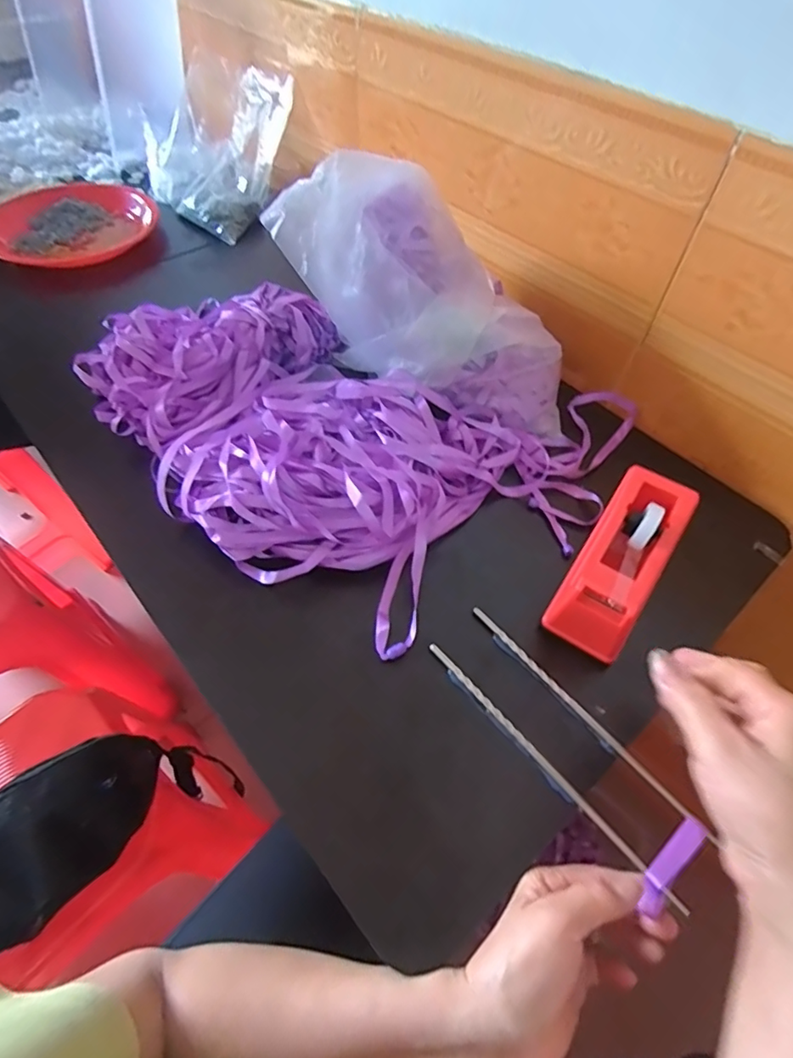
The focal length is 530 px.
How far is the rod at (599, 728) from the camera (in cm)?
39.0
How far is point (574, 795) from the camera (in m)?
0.37
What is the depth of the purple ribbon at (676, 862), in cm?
33.4
